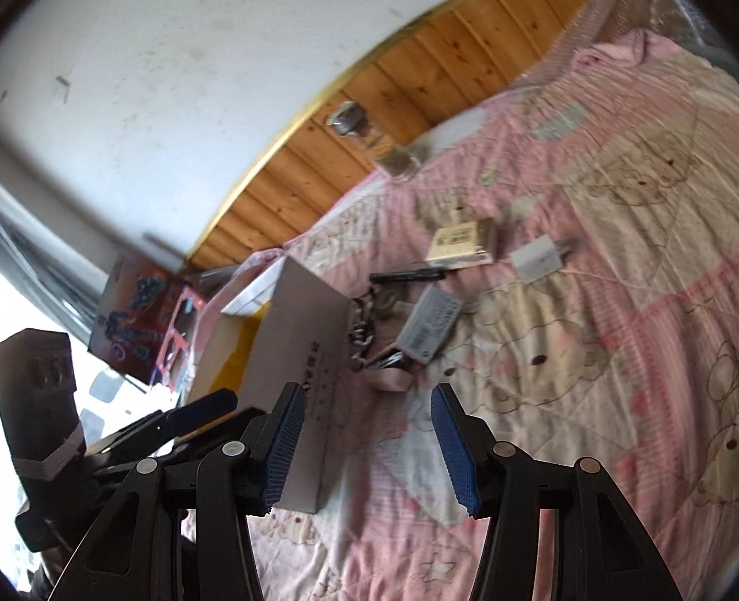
How far back from the lens is the point at 216,539?
[1] 10 mm
[2] 82 mm
[3] 41 mm
[4] 21 mm
-> 3
Give the 3D distance separating the point at 216,539 and the point at 218,392.
[1] 167 mm
[2] 659 mm
[3] 332 mm
-> 1
What's the z-distance of the point at 550,118 from the camera?
[1] 344 mm
[2] 619 mm
-> 1
what is distance of the point at 218,392 to the camera
[1] 189 mm
[2] 129 mm
[3] 278 mm
[4] 87 mm
-> 1
Depth to the point at 406,273, please.
[1] 373 mm
[2] 210 mm
-> 1
If I'm looking through this camera, how far away is the point at 191,299?
[1] 1282 mm
[2] 877 mm
-> 2
I want to know how far the point at 123,222 is from the camera.
[1] 835 mm
[2] 435 mm
[3] 1605 mm
-> 1
Could you work out the distance between the point at 406,273 and the point at 123,222?
[1] 2201 mm
[2] 1554 mm
[3] 1097 mm
-> 3
